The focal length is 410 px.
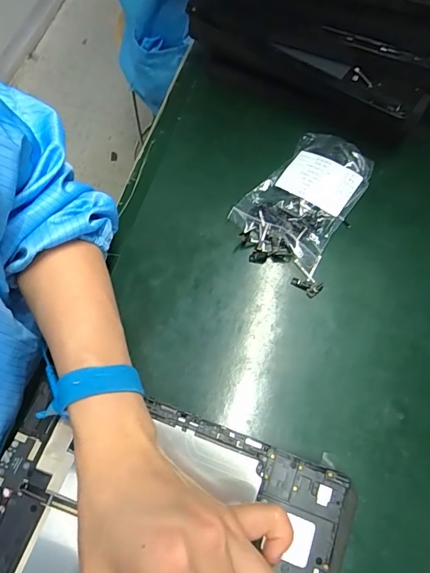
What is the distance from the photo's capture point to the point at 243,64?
42.0 centimetres

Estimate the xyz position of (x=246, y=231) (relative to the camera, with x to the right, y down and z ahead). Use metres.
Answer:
(0.030, -0.053, 0.398)

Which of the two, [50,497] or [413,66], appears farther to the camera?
[413,66]

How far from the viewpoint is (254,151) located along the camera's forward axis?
43.6 centimetres

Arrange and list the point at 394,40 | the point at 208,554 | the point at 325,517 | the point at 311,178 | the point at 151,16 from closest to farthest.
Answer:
the point at 208,554
the point at 325,517
the point at 394,40
the point at 311,178
the point at 151,16

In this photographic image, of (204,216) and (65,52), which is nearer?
(204,216)

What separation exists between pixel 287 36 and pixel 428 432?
0.36m

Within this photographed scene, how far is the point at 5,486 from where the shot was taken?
0.967ft

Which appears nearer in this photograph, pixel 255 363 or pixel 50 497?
pixel 50 497

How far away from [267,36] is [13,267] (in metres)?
0.30

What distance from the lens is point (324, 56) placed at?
383 mm

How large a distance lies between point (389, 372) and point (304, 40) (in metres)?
0.30

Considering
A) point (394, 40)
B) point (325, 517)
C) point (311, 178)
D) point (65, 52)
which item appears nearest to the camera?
point (325, 517)

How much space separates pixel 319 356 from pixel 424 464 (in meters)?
0.11

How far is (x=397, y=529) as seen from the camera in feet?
1.01

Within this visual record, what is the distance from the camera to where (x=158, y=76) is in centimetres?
81.1

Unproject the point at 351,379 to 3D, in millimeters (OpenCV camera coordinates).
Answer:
(115, 79, 349)

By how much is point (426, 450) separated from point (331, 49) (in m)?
0.35

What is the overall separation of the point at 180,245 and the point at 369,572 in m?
0.30

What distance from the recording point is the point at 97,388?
0.819ft

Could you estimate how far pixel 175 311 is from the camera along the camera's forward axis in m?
0.37

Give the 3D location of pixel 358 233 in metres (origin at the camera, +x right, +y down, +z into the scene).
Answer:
(0.140, -0.052, 0.403)

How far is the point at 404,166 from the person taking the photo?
0.43 metres
